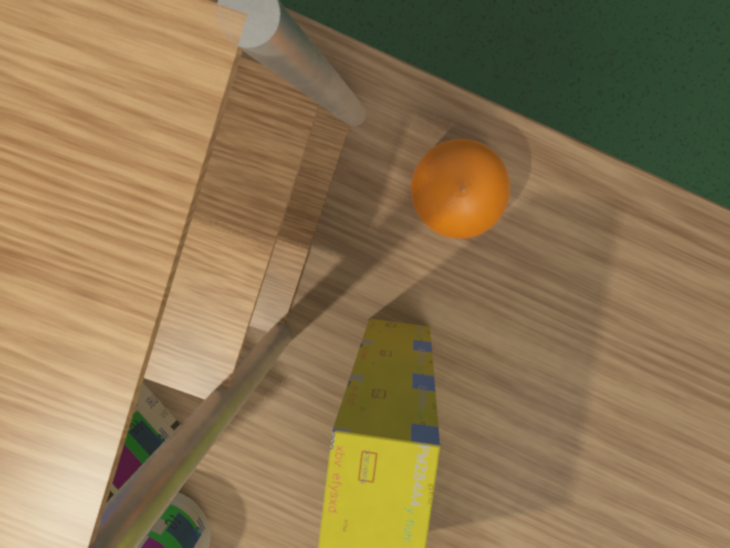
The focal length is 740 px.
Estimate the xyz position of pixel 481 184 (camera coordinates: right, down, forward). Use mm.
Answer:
(88, -67, 561)

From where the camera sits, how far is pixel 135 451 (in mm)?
589

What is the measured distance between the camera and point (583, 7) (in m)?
1.43

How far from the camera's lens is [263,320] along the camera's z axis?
654 millimetres

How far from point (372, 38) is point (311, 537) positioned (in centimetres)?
105.6

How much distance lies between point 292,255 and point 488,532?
307 mm

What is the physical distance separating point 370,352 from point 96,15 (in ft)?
1.12

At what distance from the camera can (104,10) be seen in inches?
9.35

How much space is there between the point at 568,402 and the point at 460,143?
0.822ft

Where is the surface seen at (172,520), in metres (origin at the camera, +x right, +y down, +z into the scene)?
(-0.166, 0.212, 0.637)

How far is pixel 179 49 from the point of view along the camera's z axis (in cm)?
23.7

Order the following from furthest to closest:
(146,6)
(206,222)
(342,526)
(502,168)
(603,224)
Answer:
(603,224) → (502,168) → (206,222) → (342,526) → (146,6)

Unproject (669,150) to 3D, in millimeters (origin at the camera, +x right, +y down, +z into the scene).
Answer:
(598, -243, 1454)

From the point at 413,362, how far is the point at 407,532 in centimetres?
16.4

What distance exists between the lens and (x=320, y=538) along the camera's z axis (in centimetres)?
37.7

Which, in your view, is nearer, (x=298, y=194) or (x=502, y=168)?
(x=502, y=168)

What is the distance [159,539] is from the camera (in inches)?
23.81

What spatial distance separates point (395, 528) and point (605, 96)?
49.65 inches

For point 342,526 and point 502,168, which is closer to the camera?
point 342,526

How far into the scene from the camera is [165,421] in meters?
0.66

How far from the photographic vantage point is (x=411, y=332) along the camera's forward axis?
0.62 metres

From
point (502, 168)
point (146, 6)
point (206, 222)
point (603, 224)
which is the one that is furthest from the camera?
point (603, 224)
